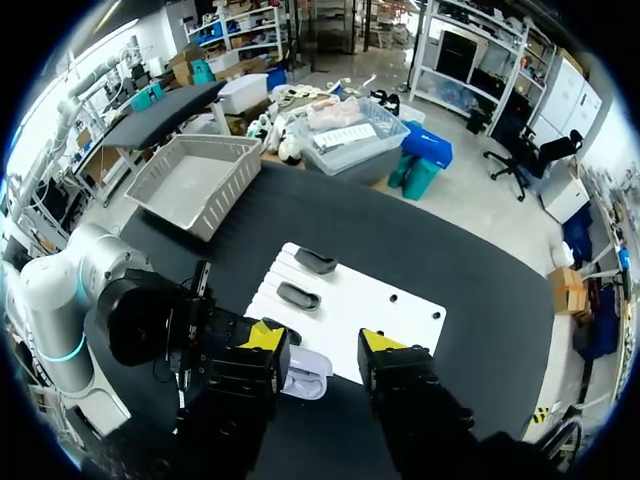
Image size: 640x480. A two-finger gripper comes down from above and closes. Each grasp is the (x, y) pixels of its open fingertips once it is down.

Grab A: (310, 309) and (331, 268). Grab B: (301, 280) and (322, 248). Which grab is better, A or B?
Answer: B

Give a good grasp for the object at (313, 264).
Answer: [[308, 278], [322, 253]]

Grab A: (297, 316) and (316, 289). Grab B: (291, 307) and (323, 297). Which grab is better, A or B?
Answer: A

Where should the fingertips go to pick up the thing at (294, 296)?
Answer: [[292, 313], [306, 285]]

